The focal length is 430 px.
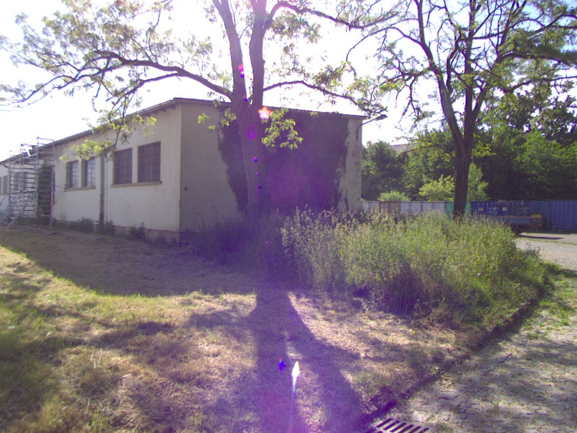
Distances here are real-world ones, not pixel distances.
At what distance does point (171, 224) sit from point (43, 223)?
13464 mm

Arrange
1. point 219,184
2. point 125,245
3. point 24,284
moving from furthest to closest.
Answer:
point 219,184
point 125,245
point 24,284

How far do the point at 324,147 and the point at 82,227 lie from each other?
11.4 metres

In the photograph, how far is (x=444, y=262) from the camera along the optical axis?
24.2ft

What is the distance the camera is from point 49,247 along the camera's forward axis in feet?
40.4

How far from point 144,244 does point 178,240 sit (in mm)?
1076

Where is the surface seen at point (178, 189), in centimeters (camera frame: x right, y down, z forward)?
(-352, -83, 1335)

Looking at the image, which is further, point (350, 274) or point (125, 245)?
point (125, 245)

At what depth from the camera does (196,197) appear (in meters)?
13.7

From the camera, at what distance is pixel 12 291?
617cm

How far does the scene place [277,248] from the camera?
872cm

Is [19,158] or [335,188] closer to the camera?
[335,188]

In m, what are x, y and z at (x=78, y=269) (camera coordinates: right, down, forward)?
(-4.40, 1.07, 8.63)

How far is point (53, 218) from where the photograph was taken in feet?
73.8

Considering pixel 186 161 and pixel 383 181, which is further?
pixel 383 181

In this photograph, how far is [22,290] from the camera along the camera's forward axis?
631 cm

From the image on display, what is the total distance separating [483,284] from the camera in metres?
6.97

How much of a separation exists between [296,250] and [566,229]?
35365 millimetres

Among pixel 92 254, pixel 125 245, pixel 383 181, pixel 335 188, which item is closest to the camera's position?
pixel 92 254

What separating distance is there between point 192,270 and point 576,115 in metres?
90.9

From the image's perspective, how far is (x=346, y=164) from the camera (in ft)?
63.4

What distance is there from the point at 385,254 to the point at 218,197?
8246mm

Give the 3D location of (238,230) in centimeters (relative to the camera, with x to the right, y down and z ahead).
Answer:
(-130, 35, 1101)
